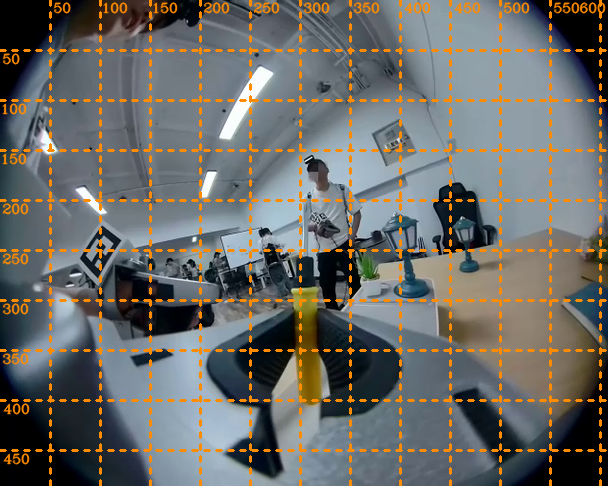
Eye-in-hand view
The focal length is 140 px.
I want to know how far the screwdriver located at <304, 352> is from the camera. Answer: 0.10 metres.
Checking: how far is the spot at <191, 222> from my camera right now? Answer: 3.82 metres.
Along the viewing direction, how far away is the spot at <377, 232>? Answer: 1.99 metres.
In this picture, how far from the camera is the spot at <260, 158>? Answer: 2.92 metres.
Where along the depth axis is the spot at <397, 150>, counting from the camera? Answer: 1.58 metres.
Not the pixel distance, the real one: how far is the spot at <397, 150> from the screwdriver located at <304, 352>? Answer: 2.35 metres.
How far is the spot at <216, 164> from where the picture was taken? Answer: 2.77 metres.
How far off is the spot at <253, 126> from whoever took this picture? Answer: 2.21 metres.
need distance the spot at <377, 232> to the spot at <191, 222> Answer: 5.02 metres.
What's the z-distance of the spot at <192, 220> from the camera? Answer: 3.84 metres.
